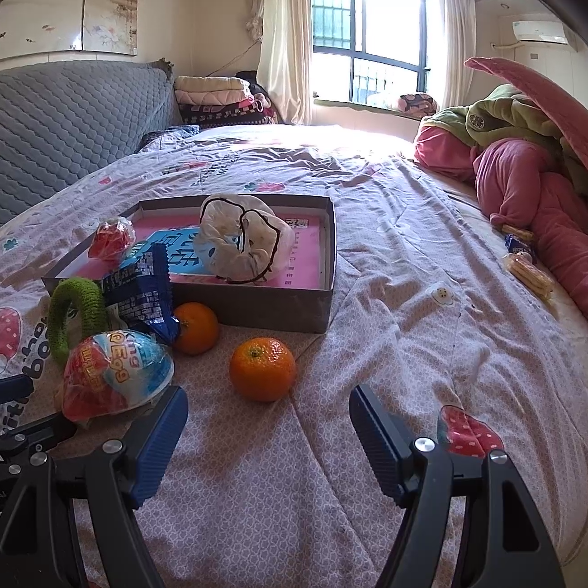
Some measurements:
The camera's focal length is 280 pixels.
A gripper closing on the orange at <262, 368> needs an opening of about four centimetres.
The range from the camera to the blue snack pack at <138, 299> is seventeen centimetres.
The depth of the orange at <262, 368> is fifteen centimetres.
